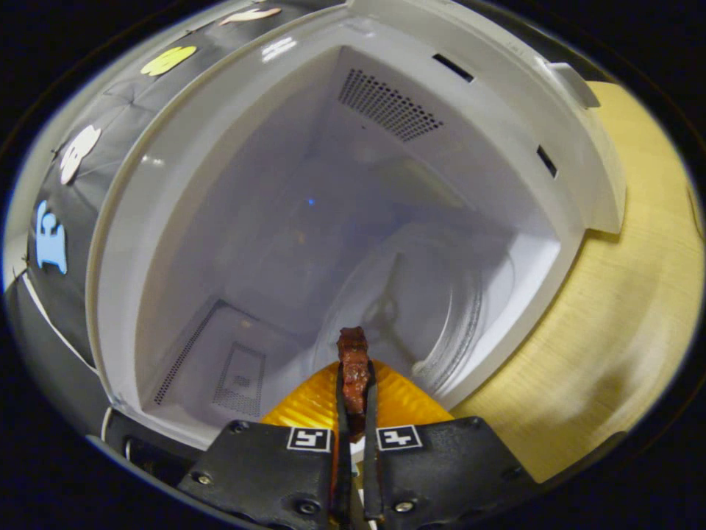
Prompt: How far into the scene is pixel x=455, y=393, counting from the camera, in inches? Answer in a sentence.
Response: From where the picture was taken, pixel x=455, y=393 is about 5.3 inches away.

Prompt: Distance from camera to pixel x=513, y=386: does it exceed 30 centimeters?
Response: No.

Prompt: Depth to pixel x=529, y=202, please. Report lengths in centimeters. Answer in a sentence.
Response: The depth of pixel x=529, y=202 is 10.8 centimeters.

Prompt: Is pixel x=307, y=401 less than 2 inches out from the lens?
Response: No.

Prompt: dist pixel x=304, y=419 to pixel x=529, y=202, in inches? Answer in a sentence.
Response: The actual distance between pixel x=304, y=419 and pixel x=529, y=202 is close to 6.8 inches.

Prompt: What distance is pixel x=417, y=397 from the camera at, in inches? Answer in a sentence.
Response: Measured from the camera, pixel x=417, y=397 is 3.4 inches away.

